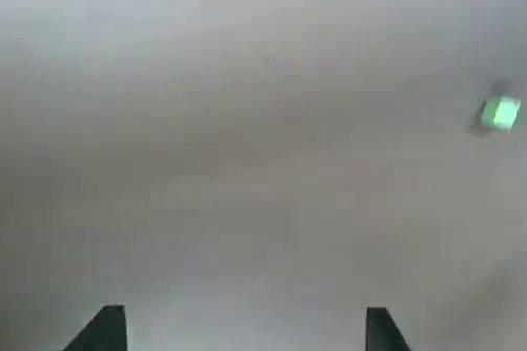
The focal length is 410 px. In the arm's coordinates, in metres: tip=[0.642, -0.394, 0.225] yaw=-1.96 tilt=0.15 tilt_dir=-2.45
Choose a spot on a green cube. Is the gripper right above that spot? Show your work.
Green cube: at (501, 112)
Where the gripper would land: (232, 189)
Gap right in the image ≈ 0.249 m
Gap up in the image ≈ 0.068 m
Image right, in the arm's axes = (cos(yaw), sin(yaw)) = (cos(-1.96), sin(-1.96)) = (-0.379, -0.925)
Image up, in the arm's axes = (-sin(yaw), cos(yaw)) = (0.925, -0.379)
Move = gap right × image right + gap up × image up = 0.249 × (-0.379, -0.925) + 0.068 × (0.925, -0.379) = (-0.031, -0.256) m
Goal = tip + move = (0.642, -0.394) + (-0.031, -0.256) = (0.611, -0.650) m
Distance to move = √((-0.031)² + (-0.256)²) = 0.258 m
Lined up (within 0.02 m)? 0.258 ≥ 0.02, so no
